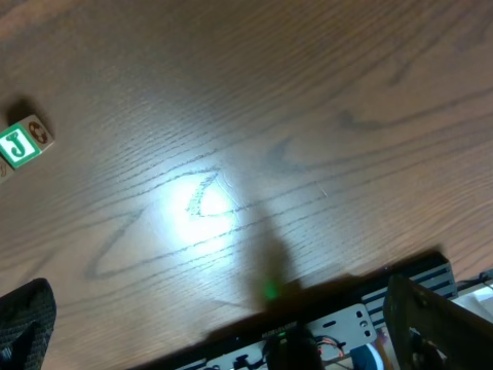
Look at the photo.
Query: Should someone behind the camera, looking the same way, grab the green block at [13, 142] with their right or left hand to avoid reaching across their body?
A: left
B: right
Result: A
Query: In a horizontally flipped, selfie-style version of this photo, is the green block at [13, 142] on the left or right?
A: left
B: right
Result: B
